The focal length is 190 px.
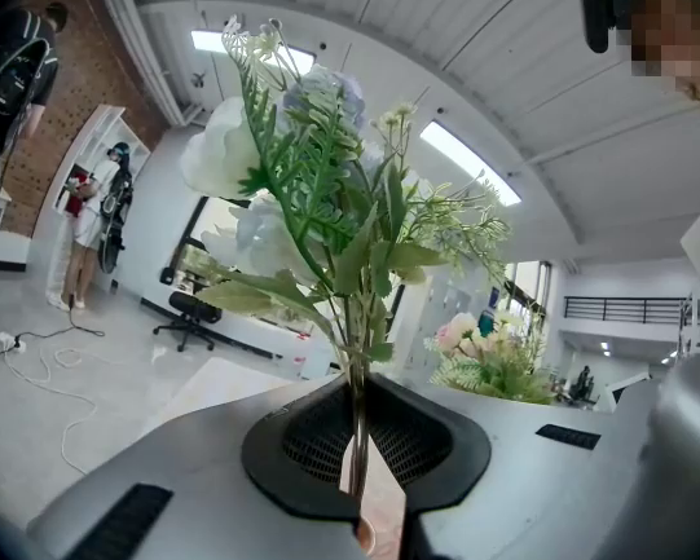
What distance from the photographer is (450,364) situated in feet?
0.681

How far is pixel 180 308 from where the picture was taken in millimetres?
1661

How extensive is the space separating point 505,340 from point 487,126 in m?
2.028

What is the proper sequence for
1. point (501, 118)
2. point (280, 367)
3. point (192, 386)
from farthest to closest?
1. point (280, 367)
2. point (501, 118)
3. point (192, 386)

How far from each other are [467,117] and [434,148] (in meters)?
0.557

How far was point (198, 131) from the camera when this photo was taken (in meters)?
2.139

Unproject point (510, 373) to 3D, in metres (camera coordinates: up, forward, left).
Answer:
(-0.105, 0.169, -0.178)

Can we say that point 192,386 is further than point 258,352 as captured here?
No

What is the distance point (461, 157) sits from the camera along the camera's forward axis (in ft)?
4.573

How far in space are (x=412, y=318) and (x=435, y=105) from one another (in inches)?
103.68

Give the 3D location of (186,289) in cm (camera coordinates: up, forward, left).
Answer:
(-12.9, 228.0, 225.7)

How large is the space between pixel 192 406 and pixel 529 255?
13.903ft

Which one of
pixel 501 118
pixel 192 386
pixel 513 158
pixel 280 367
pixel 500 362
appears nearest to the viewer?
pixel 500 362

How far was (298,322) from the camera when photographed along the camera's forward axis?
2.840 metres

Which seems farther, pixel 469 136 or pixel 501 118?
pixel 469 136

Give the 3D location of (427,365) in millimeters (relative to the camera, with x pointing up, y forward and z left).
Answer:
(-1267, 2639, -1138)

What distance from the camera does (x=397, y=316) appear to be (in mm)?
3199

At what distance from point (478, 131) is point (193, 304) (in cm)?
324.0

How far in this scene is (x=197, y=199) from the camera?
2.357 m

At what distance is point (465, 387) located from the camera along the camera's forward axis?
18.5 centimetres

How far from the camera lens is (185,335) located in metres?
1.702

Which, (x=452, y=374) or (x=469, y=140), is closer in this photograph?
(x=452, y=374)

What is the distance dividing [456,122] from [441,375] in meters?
2.128
